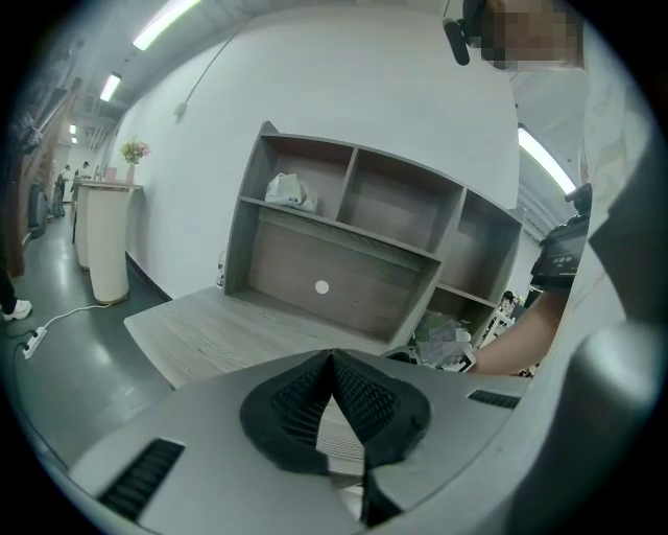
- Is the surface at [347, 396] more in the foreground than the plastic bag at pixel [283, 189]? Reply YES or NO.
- YES
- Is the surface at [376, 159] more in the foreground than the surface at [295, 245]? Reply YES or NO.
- YES
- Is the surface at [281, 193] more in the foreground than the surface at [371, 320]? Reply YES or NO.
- YES
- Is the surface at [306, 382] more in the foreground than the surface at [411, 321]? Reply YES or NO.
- YES
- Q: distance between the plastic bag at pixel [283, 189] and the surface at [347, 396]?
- 459 millimetres
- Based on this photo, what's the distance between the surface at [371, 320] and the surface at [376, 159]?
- 537 millimetres
